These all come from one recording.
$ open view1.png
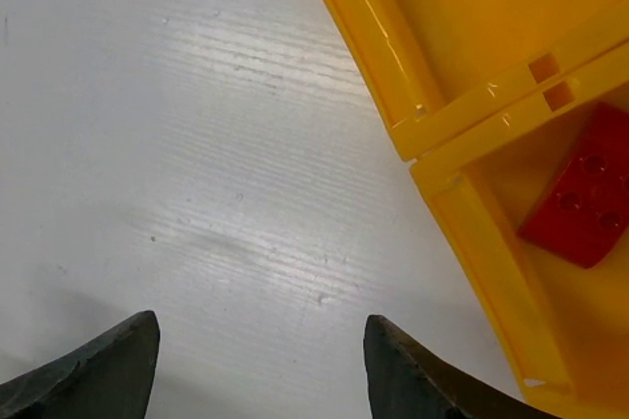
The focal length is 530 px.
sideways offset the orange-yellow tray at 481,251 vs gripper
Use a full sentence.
Measured left/right from the fingertips, the orange-yellow tray at 481,251 sits 8.5 centimeters to the right.
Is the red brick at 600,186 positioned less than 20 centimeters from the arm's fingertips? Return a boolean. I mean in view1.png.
True
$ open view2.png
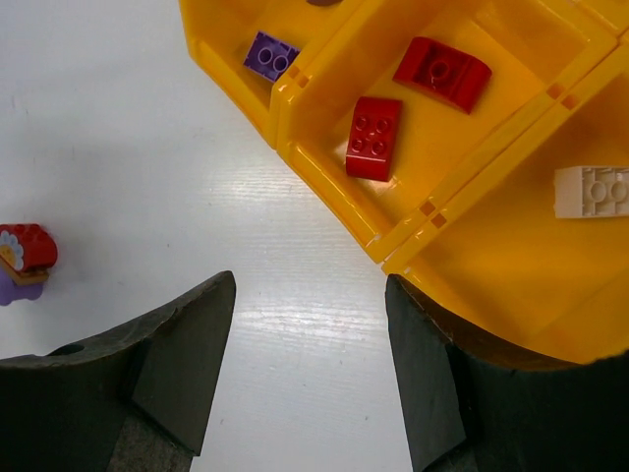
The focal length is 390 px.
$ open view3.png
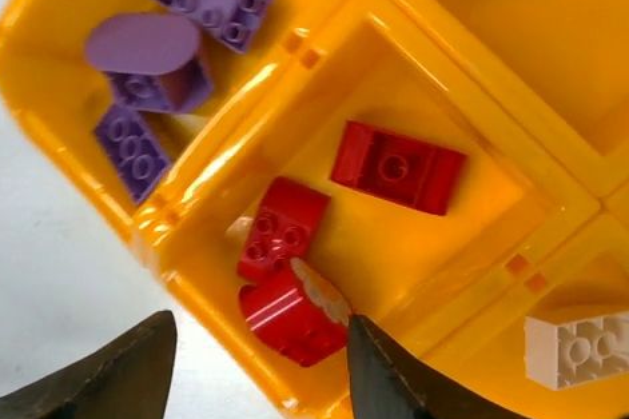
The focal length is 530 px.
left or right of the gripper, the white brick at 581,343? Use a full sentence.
To bring the tool in line with the white brick at 581,343, nudge it right.
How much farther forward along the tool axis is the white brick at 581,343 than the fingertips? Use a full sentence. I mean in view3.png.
Depth-wise, along the approach, the white brick at 581,343 lies in front of the fingers by 4.4 centimeters.
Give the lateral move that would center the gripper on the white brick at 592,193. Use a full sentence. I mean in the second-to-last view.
Seen from the wrist camera, the white brick at 592,193 is offset from the fingertips by 17.3 centimeters to the right.
